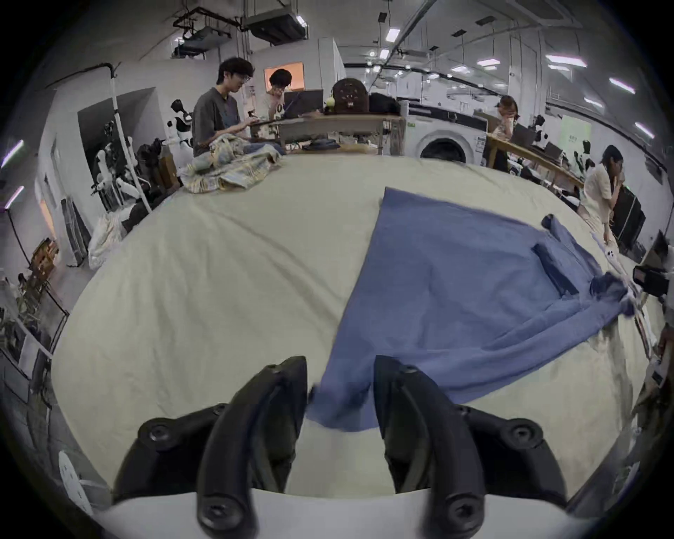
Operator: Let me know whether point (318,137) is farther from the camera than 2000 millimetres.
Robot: no
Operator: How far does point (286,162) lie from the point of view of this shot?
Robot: 666 millimetres
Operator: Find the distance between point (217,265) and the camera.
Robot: 273 millimetres
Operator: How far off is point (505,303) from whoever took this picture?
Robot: 195 millimetres
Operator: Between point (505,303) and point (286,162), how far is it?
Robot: 763 millimetres
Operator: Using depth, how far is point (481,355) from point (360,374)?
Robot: 122 millimetres
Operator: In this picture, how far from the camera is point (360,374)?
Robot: 161 millimetres
